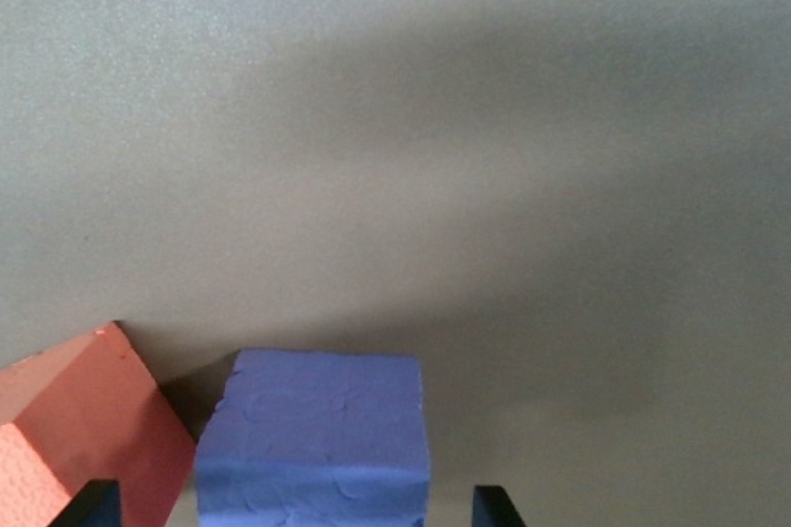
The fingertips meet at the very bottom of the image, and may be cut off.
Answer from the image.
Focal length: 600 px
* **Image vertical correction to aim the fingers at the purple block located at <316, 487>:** Up.
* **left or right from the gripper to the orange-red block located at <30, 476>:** Left.
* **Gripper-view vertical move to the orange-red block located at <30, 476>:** Up.
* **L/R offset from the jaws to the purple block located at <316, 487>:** Right: 0.6 cm.
